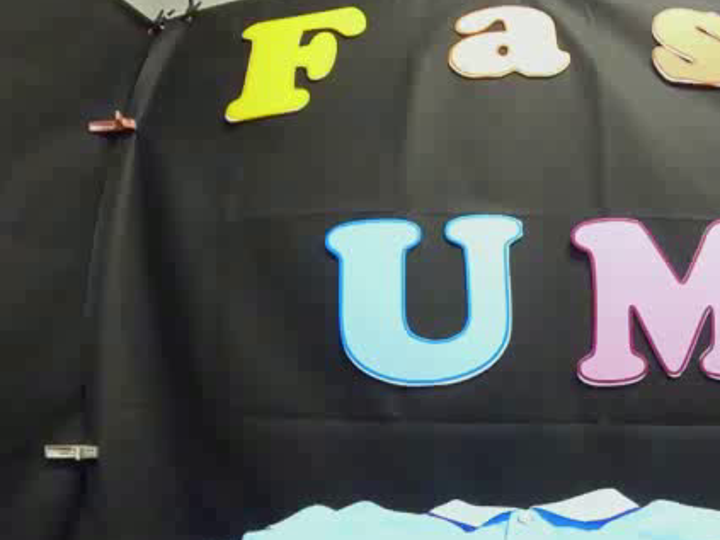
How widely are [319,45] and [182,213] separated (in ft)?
1.613

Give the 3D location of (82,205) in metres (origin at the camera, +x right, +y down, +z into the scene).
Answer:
(-0.601, -0.186, 1.092)

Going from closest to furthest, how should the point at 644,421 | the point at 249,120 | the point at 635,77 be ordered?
the point at 644,421 < the point at 635,77 < the point at 249,120

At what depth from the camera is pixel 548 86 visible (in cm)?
98.8

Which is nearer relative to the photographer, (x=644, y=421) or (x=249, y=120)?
(x=644, y=421)

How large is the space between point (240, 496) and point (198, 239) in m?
0.567

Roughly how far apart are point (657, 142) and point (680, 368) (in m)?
0.481

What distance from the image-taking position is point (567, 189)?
92.3 centimetres

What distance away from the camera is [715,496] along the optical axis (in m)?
0.706

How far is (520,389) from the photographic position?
85.8 centimetres

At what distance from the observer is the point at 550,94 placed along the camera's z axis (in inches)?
38.65

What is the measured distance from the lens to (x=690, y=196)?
0.860m

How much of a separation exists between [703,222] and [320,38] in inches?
35.17

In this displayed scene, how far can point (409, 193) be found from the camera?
99.5cm

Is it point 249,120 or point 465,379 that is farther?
point 249,120

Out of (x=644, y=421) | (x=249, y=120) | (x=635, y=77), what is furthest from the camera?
(x=249, y=120)

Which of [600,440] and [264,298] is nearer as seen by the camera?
[600,440]

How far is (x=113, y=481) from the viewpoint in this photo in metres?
0.988

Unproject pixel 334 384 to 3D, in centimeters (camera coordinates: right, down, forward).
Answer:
(-4.8, 22.2, 94.9)

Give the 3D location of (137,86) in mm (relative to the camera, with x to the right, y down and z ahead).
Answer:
(-577, -544, 1251)

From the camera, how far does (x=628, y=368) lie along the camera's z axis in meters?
0.812

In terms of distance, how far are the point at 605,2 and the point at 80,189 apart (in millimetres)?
1184

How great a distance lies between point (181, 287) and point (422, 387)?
1.725 ft
